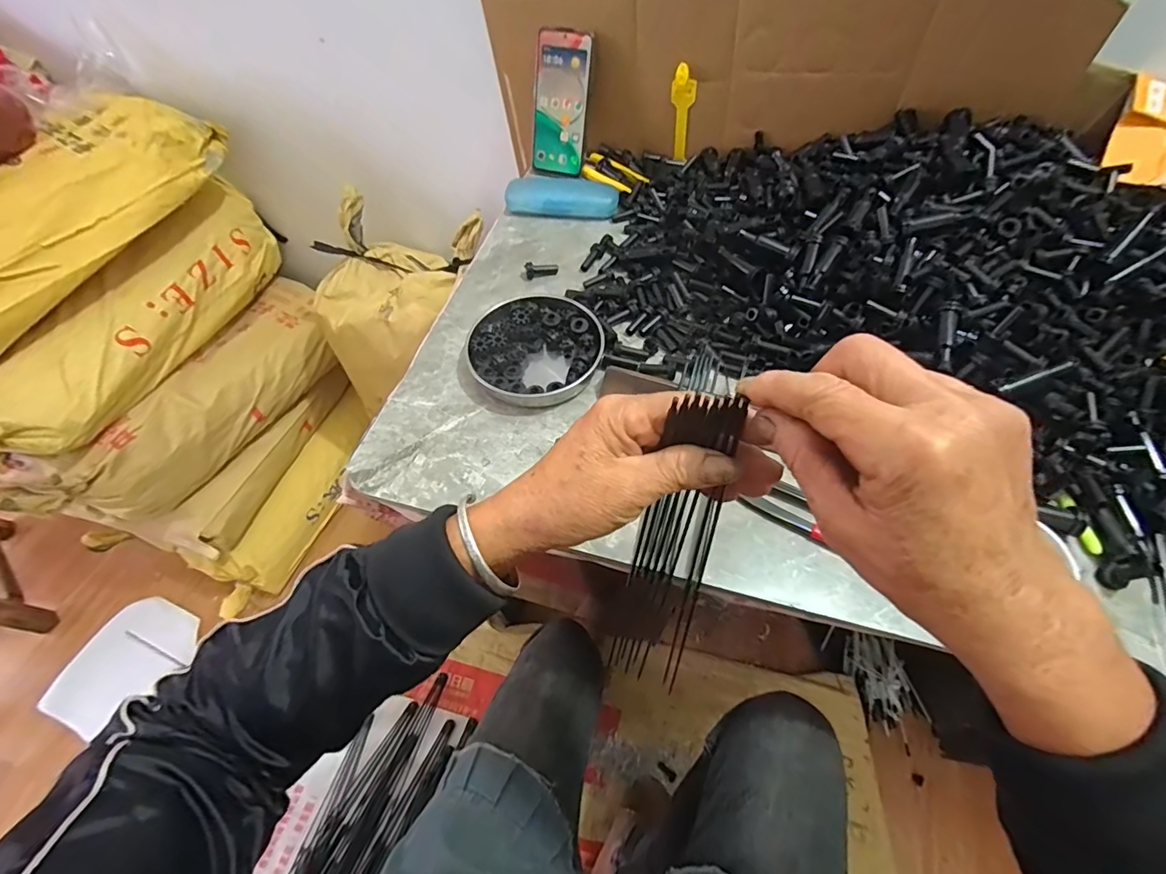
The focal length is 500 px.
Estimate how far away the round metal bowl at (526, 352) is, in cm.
53.0
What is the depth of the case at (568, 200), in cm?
66.9
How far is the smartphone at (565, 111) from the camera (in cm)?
68.0
